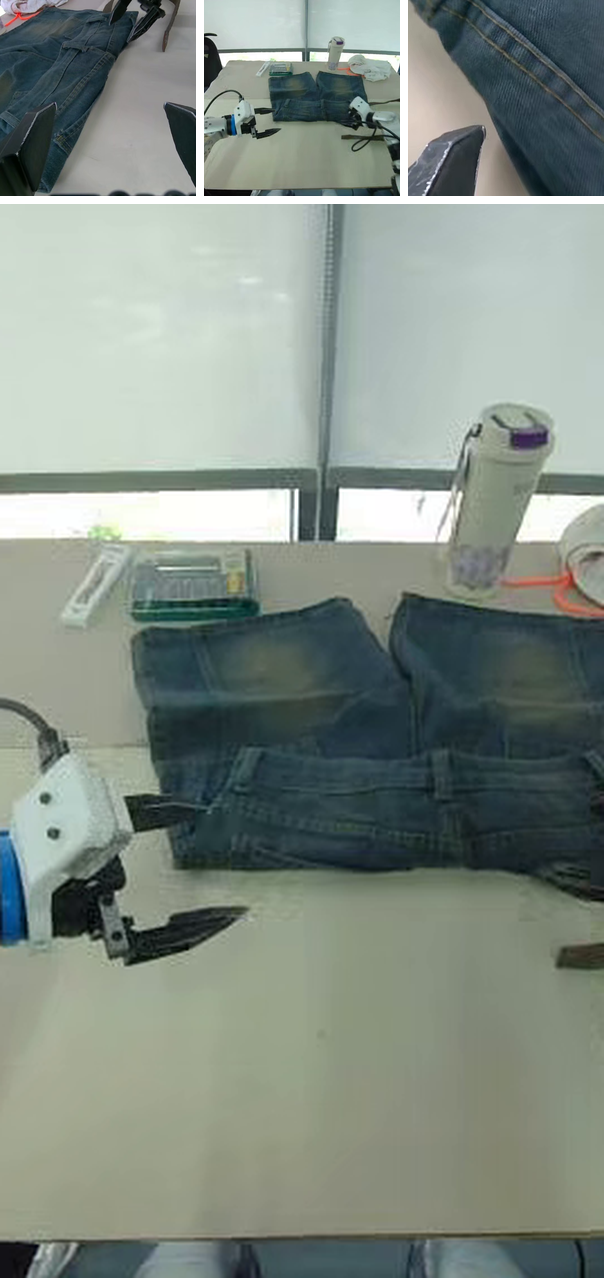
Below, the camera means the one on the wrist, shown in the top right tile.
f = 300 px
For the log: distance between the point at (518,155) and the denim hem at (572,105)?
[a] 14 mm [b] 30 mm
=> b
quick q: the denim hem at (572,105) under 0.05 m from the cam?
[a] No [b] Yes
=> a
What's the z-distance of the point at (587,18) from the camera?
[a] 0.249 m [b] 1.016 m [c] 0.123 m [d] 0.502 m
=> c
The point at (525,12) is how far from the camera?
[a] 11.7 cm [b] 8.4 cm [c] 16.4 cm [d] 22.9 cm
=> a
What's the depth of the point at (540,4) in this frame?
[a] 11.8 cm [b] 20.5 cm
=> a
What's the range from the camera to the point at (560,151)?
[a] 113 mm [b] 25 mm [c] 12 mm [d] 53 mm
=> a
